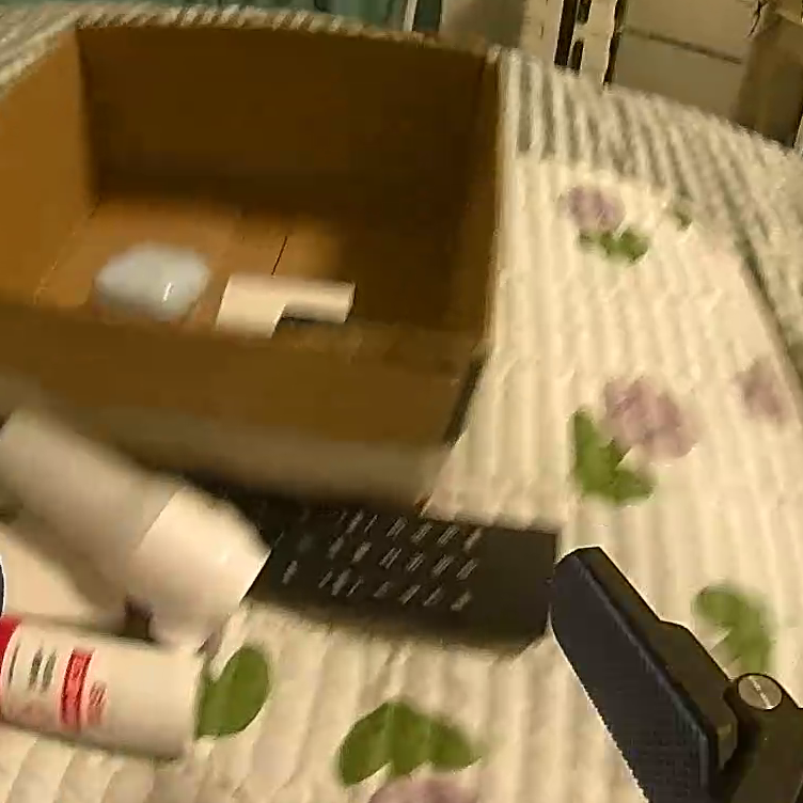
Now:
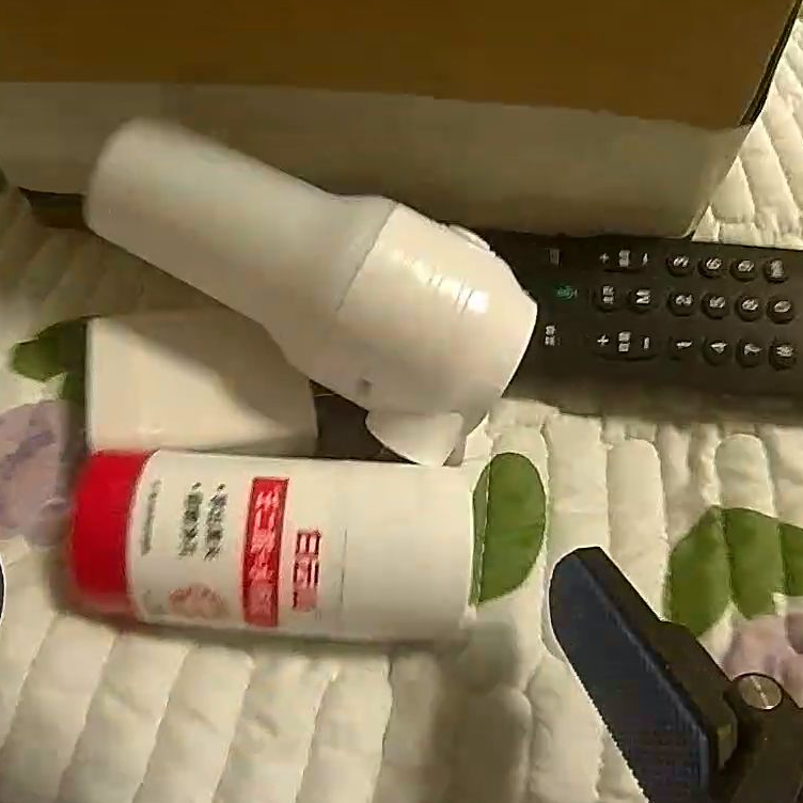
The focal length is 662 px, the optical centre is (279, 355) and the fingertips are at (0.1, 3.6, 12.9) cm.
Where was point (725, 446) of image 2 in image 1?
[414, 658]
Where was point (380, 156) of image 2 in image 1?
[191, 443]
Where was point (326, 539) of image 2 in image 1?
[109, 690]
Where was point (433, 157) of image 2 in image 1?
[225, 450]
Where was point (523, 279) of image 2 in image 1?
[271, 536]
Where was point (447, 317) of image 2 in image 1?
[199, 566]
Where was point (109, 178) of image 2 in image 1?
[2, 449]
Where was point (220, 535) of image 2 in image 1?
[51, 677]
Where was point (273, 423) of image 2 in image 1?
[98, 609]
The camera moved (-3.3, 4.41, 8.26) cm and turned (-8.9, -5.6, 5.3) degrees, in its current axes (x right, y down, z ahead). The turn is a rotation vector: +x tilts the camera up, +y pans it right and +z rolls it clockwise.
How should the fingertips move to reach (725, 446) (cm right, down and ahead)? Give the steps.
Same point in image 1: (414, 658)
Lens distortion: too large to triangulate
Depth ≈ 13.1 cm
Right of the camera ≈ 10.7 cm
Down from the camera ≈ 2.2 cm
Offset = (right, down, depth) - fingertips = (10.7, 2.2, 13.1) - (0.1, 3.6, 12.9) = (10.6, -1.4, 0.2) cm
Between the fingers? no
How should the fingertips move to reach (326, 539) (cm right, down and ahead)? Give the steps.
Same point in image 1: (109, 690)
Lens distortion: too large to triangulate
Depth ≈ 11.2 cm
Right of the camera = (x - centre x) · depth / focal length = (326 - 279) · 11.2 / 662 = 0.8 cm
Down from the camera = (y - centre y) · depth / focal length = (539 - 355) · 11.2 / 662 = 3.1 cm
Offset = (right, down, depth) - fingertips = (0.8, 3.1, 11.2) - (0.1, 3.6, 12.9) = (0.7, -0.5, -1.7) cm
Between the fingers? yes
